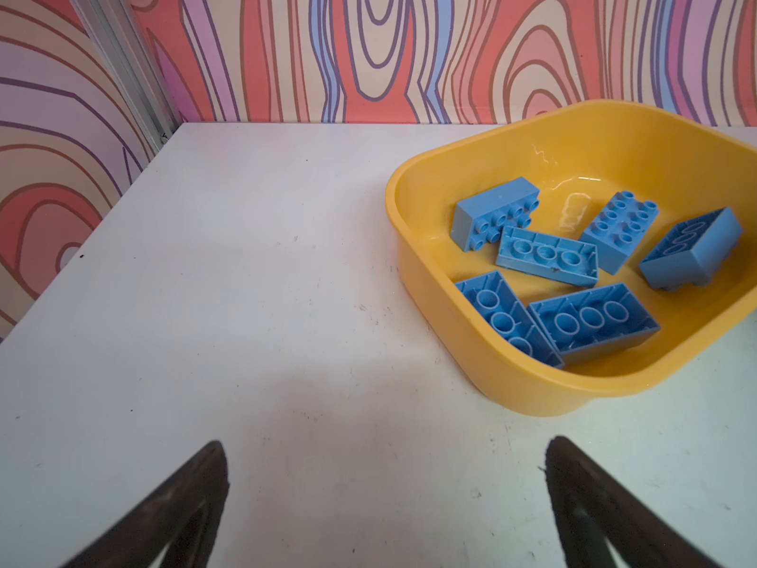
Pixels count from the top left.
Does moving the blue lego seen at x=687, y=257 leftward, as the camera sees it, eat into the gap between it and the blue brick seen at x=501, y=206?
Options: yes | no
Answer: yes
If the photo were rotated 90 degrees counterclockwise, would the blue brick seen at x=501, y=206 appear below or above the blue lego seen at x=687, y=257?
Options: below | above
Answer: below
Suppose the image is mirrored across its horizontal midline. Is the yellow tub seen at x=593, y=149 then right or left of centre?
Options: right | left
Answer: right
